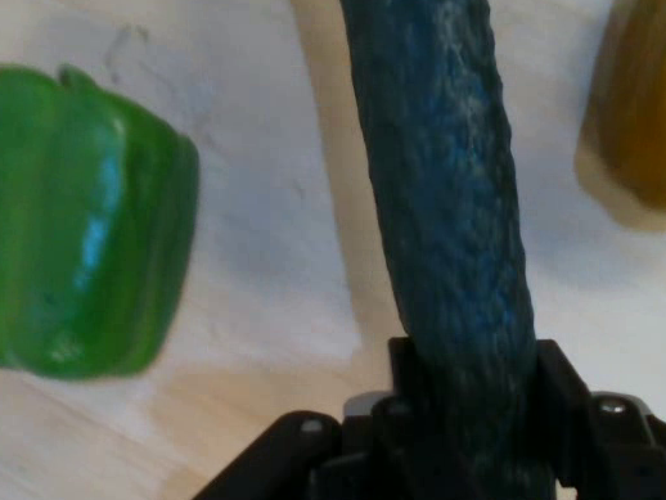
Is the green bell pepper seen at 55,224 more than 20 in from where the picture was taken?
No.
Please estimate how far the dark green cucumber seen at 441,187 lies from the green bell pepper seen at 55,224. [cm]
11.3 cm.
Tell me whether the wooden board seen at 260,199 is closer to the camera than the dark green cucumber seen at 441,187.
No.
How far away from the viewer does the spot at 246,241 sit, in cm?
27.4 cm.
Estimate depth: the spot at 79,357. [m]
0.217 m.
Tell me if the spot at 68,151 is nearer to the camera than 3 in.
No.
